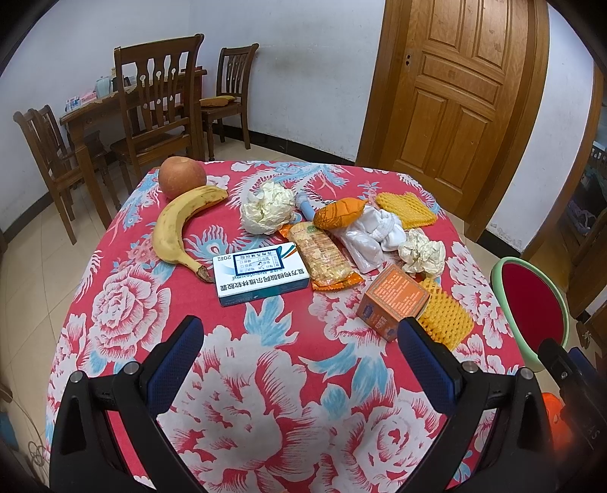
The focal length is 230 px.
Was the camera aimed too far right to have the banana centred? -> Yes
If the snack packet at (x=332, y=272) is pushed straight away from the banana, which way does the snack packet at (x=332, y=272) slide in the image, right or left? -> Right
